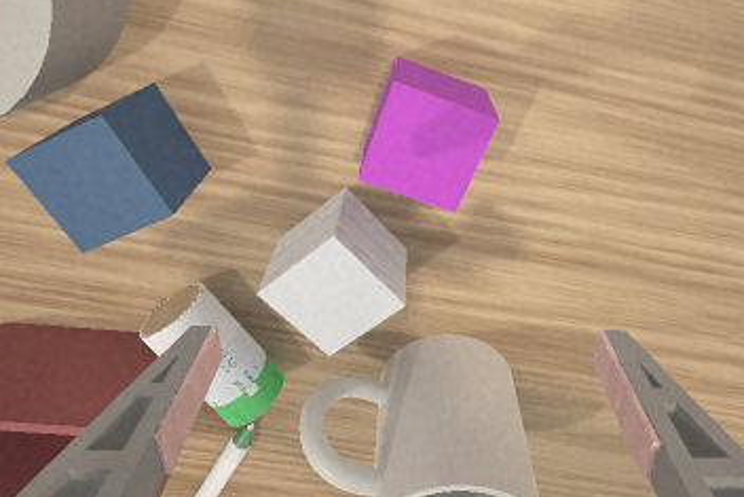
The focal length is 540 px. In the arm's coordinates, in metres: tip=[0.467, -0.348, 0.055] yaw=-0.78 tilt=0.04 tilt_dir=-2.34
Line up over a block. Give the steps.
Block: at (428, 136)
Spot straight below the gripper: (408, 186)
Offset right in the image ≈ 0.006 m
Offset up in the image ≈ 0.018 m
Image right, in the arm's axes = (cos(yaw), sin(yaw)) = (cos(-0.78), sin(-0.78)) = (0.711, -0.703)
Image up, in the arm's axes = (-sin(yaw), cos(yaw)) = (0.703, 0.711)
Move = offset right × image right + offset up × image up = 0.006 × (0.711, -0.703) + 0.018 × (0.703, 0.711) = (0.017, 0.009) m
Target = tip + move = (0.467, -0.348) + (0.017, 0.009) = (0.484, -0.339) m
Length of the move = √(0.017² + 0.009²) = 0.019 m
Already lined up (within 0.02 m)? 0.019 < 0.02, so yes
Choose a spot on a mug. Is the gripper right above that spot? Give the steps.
Mug: at (440, 449)
Spot straight below the gripper: (408, 186)
Offset right in the image ≈ 0.013 m
Offset up in the image ≈ -0.098 m
Image right, in the arm's axes = (cos(yaw), sin(yaw)) = (cos(-0.78), sin(-0.78)) = (0.711, -0.703)
Image up, in the arm's axes = (-sin(yaw), cos(yaw)) = (0.703, 0.711)
Move = offset right × image right + offset up × image up = 0.013 × (0.711, -0.703) + (-0.098) × (0.703, 0.711) = (-0.060, -0.079) m
Target = tip + move = (0.467, -0.348) + (-0.060, -0.079) = (0.407, -0.427) m
Length of the move = √((-0.060)² + (-0.079)²) = 0.099 m
Lined up (within 0.02 m)? 0.099 ≥ 0.02, so no
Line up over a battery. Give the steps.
Battery: at (242, 364)
Spot straight below the gripper: (408, 186)
Offset right in the image ≈ -0.074 m
Offset up in the image ≈ -0.094 m
Image right, in the arm's axes = (cos(yaw), sin(yaw)) = (cos(-0.78), sin(-0.78)) = (0.711, -0.703)
Image up, in the arm's axes = (-sin(yaw), cos(yaw)) = (0.703, 0.711)
Move = offset right × image right + offset up × image up = -0.074 × (0.711, -0.703) + (-0.094) × (0.703, 0.711) = (-0.119, -0.015) m
Target = tip + move = (0.467, -0.348) + (-0.119, -0.015) = (0.348, -0.363) m
Length of the move = √((-0.119)² + (-0.015)²) = 0.120 m
Already lined up (within 0.02 m)? 0.120 ≥ 0.02, so no
